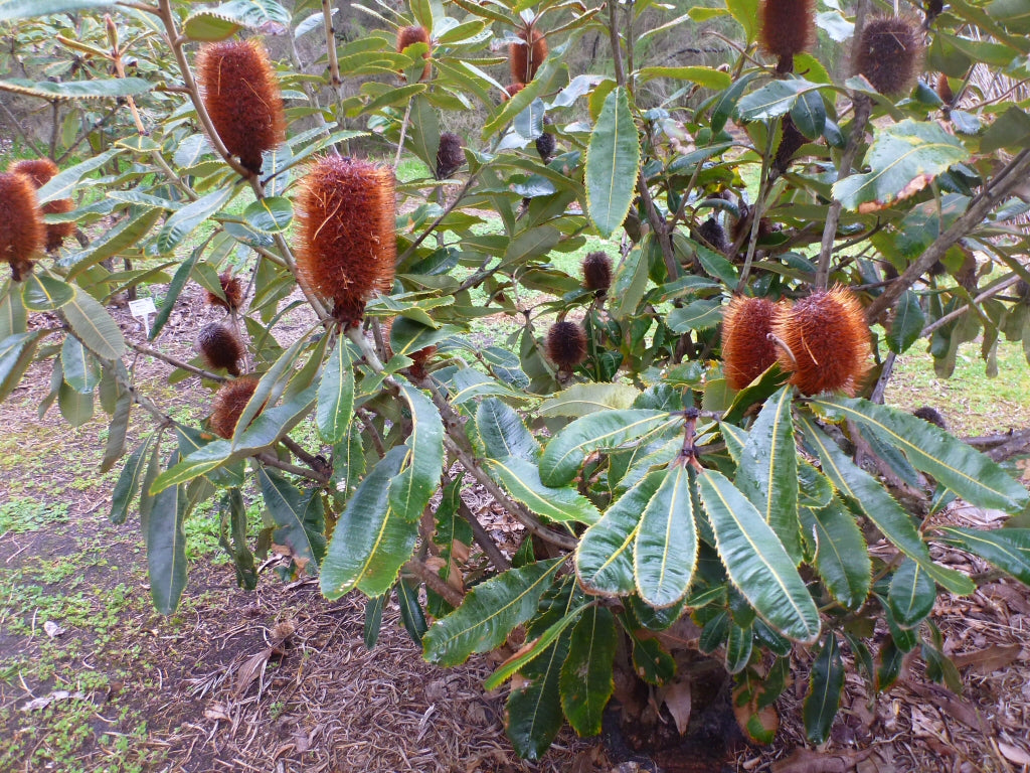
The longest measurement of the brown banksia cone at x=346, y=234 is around 0.145 m.
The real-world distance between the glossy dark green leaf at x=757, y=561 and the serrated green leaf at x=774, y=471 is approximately 0.084 m.
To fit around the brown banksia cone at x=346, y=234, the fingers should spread 0.082 m.
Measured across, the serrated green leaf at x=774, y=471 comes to 0.044 m.
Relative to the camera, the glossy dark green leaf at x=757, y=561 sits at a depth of 0.551 m.
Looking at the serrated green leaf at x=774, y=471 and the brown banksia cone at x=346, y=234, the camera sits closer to the serrated green leaf.
